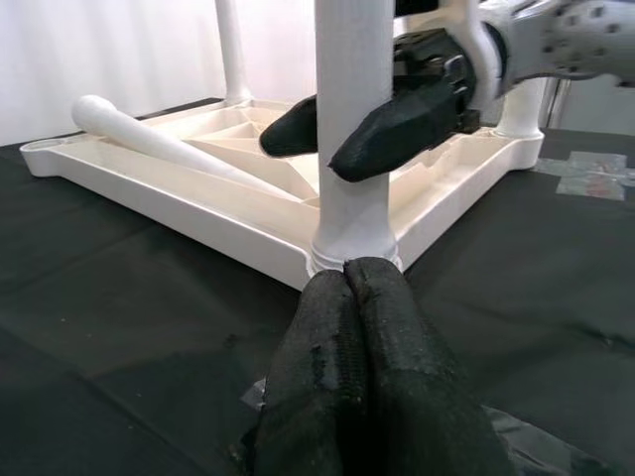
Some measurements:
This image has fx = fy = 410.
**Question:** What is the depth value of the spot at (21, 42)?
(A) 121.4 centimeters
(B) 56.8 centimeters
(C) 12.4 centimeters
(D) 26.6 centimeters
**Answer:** B

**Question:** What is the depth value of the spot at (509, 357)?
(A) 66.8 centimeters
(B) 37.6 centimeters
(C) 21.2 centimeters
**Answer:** C

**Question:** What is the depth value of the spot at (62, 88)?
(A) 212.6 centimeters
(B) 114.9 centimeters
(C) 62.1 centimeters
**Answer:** C

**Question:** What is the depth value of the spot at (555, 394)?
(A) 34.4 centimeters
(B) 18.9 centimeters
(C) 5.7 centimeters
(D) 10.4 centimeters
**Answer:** B

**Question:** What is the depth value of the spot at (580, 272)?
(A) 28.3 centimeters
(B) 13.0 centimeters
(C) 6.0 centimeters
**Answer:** A

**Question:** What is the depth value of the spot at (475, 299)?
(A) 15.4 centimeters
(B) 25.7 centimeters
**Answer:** B

